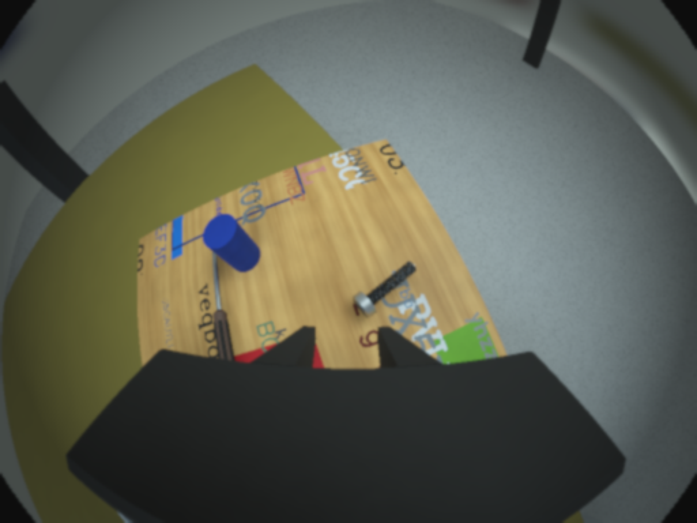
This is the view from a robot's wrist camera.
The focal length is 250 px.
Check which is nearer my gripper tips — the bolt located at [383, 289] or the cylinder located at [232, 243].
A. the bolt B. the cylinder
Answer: A
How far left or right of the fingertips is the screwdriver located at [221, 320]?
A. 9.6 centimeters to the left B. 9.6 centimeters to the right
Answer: A
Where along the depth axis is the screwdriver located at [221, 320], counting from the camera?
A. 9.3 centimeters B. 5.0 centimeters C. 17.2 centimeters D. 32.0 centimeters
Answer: C
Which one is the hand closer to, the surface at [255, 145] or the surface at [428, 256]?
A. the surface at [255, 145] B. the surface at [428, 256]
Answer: B
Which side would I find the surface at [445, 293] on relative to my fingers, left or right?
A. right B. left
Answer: A
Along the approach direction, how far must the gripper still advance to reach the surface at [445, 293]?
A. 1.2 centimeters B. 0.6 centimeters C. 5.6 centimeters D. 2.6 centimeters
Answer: C
